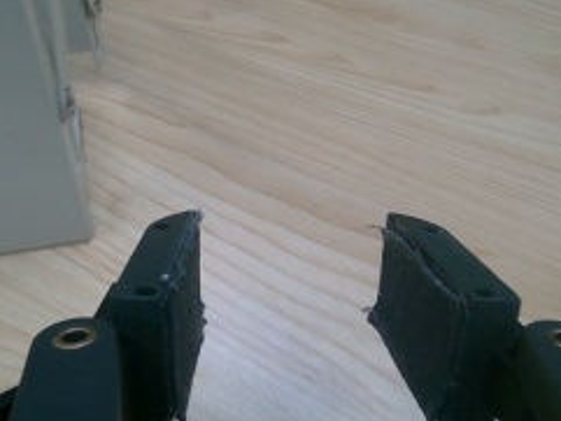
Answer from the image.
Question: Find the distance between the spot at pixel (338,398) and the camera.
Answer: 0.145 meters.

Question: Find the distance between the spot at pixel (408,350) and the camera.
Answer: 0.092 meters.

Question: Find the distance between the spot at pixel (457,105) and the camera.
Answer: 0.255 meters.

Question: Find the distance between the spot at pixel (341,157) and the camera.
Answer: 0.221 meters.

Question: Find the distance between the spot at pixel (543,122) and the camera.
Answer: 0.251 meters.

